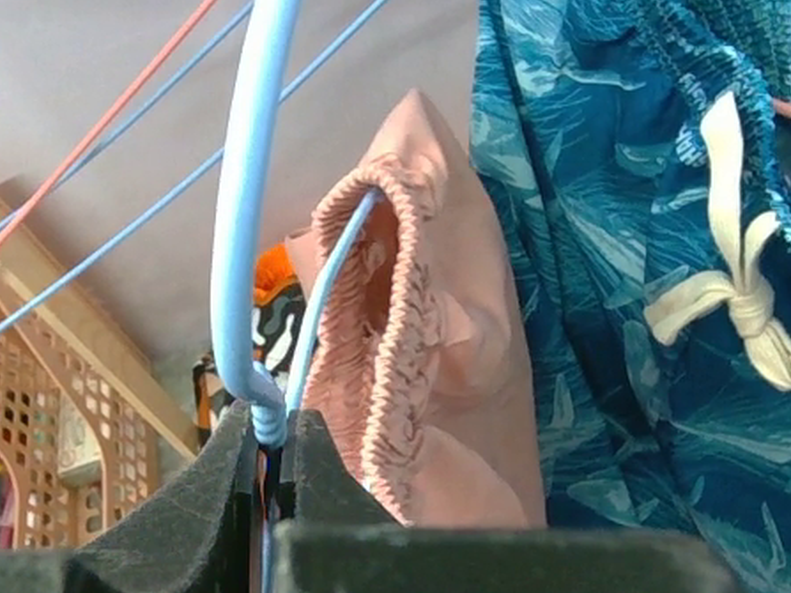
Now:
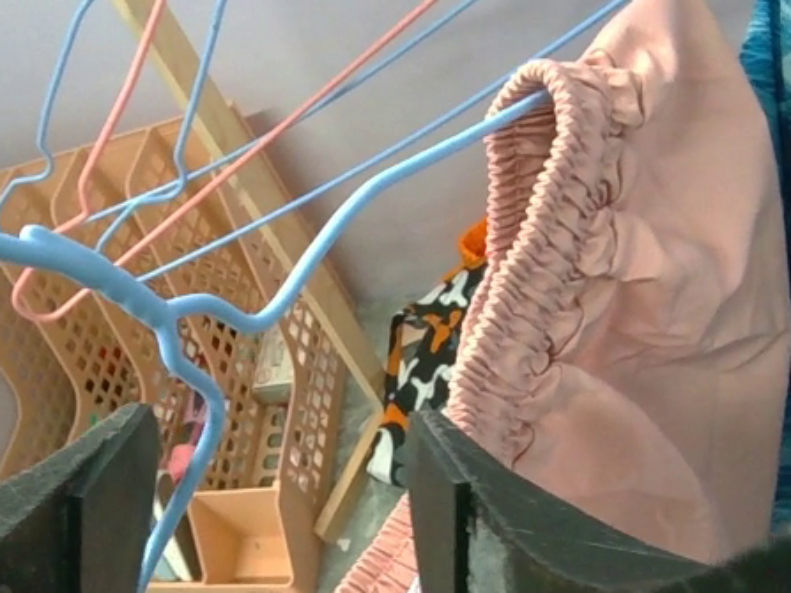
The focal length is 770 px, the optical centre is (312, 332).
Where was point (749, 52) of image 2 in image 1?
[483, 64]
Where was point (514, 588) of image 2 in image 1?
on the gripper
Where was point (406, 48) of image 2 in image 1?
[153, 95]
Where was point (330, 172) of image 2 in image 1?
[101, 236]
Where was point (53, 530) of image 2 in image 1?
on the gripper
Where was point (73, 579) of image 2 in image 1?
on the gripper
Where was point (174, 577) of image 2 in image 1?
out of view
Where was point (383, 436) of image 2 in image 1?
hidden
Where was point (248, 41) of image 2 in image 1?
out of view
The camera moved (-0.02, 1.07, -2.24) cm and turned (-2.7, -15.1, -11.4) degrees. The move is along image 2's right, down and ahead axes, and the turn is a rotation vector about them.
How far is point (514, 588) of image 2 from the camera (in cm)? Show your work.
Match in image 1: it moves with the camera, so can't triangulate
Depth by eye ≈ 7.3 cm
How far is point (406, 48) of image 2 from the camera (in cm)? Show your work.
Match in image 1: (153, 95)
Lens distortion: small
With the camera's turn undone = (153, 95) rotated by (2.7, 15.1, 11.4) degrees = (410, 51)
Disparity in x = 410 - 406 = 4 px, too small to triangulate
Depth by eye ≈ 59.4 cm
